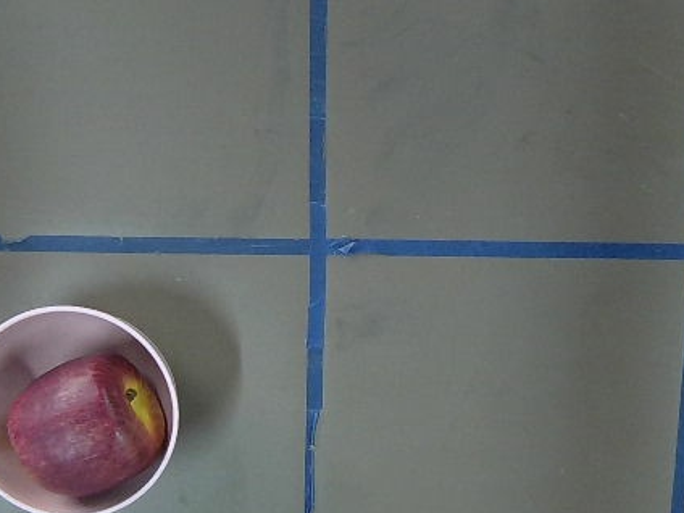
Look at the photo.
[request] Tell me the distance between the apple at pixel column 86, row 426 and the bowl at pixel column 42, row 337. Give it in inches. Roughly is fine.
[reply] 3 inches
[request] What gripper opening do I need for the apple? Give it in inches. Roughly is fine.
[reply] 3 inches
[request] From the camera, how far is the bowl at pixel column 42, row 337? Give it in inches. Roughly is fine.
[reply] 17 inches
